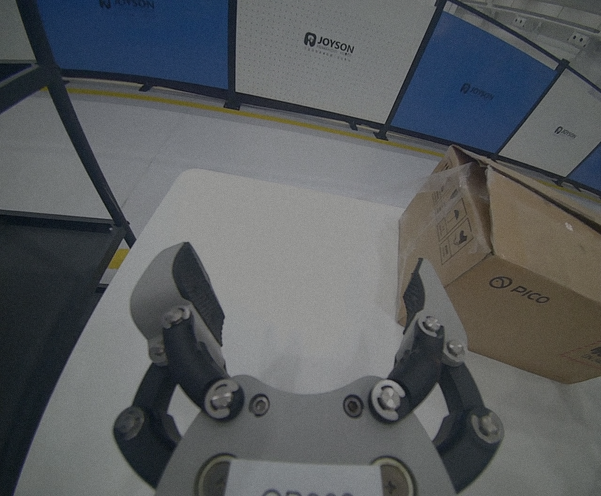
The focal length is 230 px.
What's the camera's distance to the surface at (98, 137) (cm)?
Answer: 130.1 centimetres.
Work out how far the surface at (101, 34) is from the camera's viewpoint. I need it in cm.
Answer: 142.6 centimetres.
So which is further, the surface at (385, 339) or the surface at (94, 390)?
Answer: The surface at (385, 339).
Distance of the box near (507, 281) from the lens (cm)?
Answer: 19.1 centimetres.
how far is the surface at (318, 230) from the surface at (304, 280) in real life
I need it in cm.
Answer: 10.3 centimetres.
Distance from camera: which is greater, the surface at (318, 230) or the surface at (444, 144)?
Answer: The surface at (444, 144).
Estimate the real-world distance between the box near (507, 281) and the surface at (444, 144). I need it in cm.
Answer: 287.9 centimetres.
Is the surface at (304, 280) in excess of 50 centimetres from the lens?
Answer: No.
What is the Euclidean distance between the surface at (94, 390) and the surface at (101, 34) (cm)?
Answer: 245.0 centimetres.
